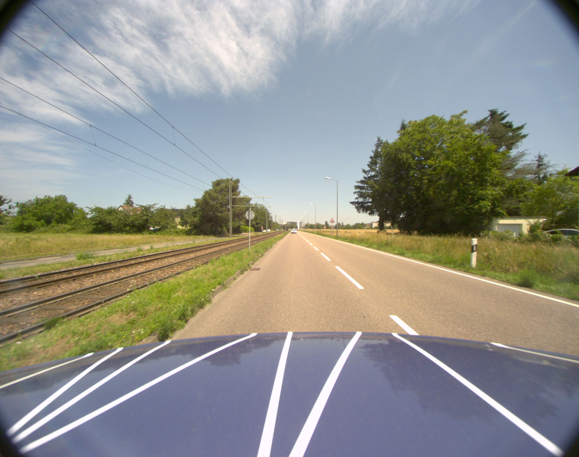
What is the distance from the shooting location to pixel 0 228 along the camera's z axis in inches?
1999

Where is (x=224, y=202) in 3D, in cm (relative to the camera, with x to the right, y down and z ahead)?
(-1488, -630, 4549)

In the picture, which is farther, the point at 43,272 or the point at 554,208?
the point at 554,208

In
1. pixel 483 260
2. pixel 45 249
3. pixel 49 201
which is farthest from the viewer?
pixel 49 201

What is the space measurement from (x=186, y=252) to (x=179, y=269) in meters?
7.49

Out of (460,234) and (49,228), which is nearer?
(460,234)

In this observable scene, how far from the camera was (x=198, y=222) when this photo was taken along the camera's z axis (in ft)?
159

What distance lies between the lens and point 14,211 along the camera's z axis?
185ft

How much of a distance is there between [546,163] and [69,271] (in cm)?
8042

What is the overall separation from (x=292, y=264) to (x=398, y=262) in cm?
485

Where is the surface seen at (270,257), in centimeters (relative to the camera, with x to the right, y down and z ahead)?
(-120, 158, 1185)

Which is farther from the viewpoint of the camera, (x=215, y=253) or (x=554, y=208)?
(x=554, y=208)

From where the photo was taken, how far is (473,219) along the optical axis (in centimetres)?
2158

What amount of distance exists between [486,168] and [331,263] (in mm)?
25769

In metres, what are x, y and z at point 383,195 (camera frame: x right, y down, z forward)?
(13.60, -5.15, 29.74)

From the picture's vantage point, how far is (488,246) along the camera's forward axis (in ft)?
26.5

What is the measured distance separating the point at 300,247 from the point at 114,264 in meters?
12.2

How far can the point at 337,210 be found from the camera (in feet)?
94.2

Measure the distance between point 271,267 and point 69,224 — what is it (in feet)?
248

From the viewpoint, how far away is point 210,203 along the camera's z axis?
43.3m

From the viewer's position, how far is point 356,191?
1850 inches

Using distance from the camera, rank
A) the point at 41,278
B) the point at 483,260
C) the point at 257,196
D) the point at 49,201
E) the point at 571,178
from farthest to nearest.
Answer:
1. the point at 49,201
2. the point at 257,196
3. the point at 571,178
4. the point at 41,278
5. the point at 483,260

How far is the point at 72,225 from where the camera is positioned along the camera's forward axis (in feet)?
173
